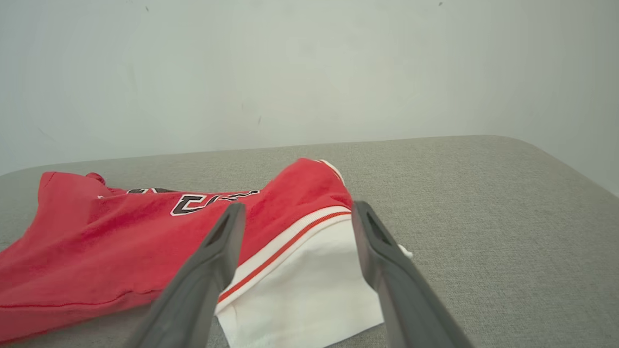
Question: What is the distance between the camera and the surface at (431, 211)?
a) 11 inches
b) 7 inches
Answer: a

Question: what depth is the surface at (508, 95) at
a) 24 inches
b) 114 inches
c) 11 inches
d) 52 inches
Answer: a

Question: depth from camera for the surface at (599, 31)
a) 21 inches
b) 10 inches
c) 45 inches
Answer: a

